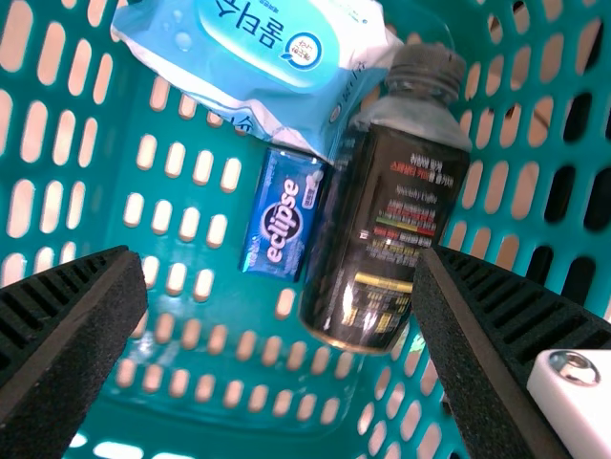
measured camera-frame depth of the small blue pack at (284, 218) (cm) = 22.1
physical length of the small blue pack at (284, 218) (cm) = 7.5
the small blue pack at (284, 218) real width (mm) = 37
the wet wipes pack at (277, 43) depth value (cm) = 19.1
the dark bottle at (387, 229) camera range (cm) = 18.6
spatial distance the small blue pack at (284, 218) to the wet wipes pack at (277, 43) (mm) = 94
